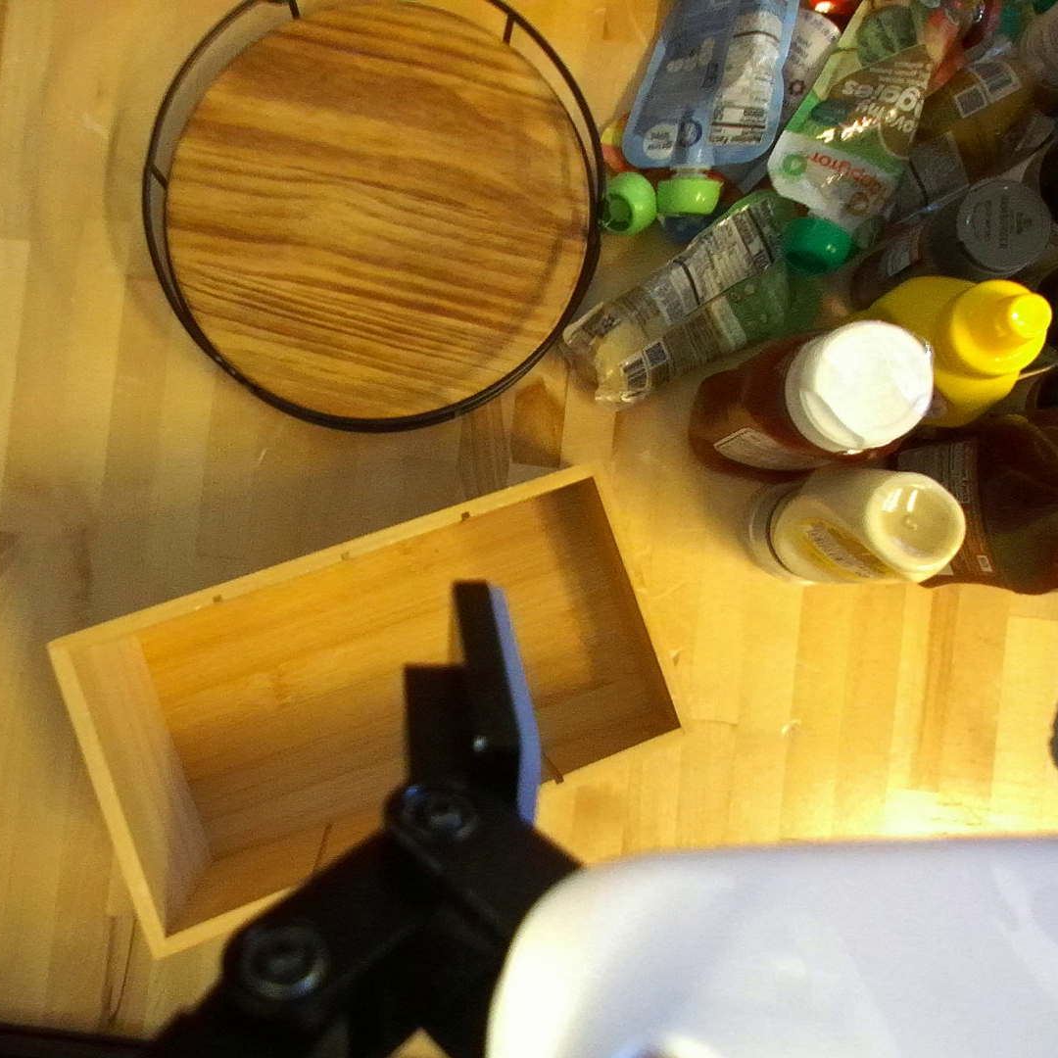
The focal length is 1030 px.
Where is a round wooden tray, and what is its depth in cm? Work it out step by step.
Location: (380, 174)
Opposite edges: (210, 85), (545, 343)
Apparent size = √((545 - 210)² + (343 - 85)²) = 423 px
Actual size ≈ 22.9 cm
Depth = focal length · actual size / apparent size = 1030 · 22.9 / 423 = 55.8 cm
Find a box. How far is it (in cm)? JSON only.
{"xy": [237, 685], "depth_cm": 56.2}
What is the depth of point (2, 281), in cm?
58.1
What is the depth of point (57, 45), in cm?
58.2
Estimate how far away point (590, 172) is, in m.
0.55
